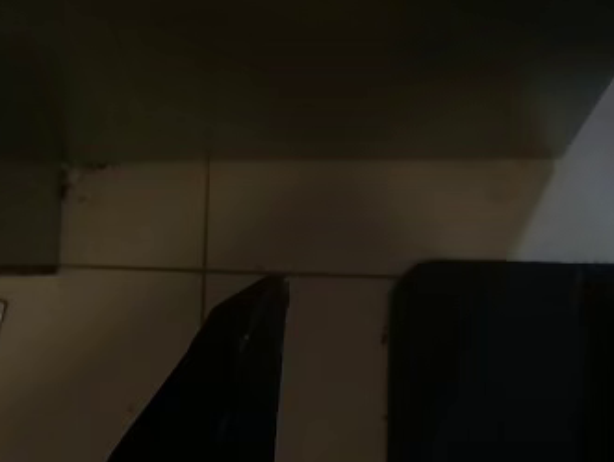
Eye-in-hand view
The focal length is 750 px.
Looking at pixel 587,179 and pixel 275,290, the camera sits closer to pixel 275,290.
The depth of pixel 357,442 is 68 cm.
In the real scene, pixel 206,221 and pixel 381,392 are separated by 23 cm, point to point.
